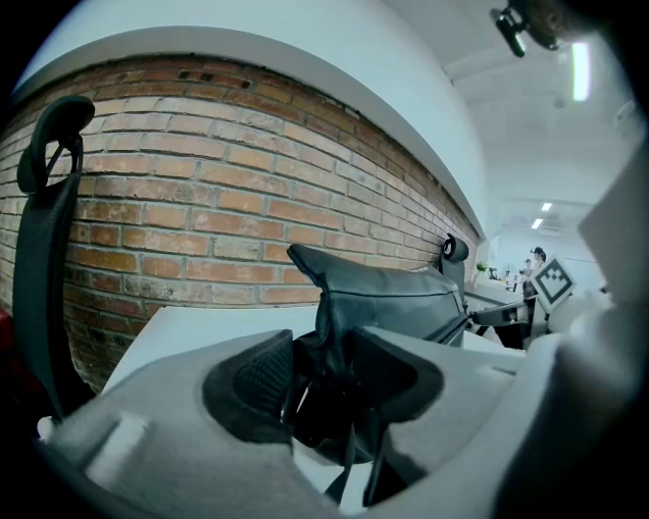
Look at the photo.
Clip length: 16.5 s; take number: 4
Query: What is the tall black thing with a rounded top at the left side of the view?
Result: It is an office chair with a headrest.
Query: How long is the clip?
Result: The clip is 16.5 s long.
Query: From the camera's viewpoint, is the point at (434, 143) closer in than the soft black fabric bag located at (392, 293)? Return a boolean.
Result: false
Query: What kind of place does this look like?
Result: It looks like an indoor office or workspace with white ceilings and bright lights.
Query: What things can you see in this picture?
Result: I can see a dark bag, office chairs, a white table, a black-and-white square marker, ceiling lights and part of a gripper.
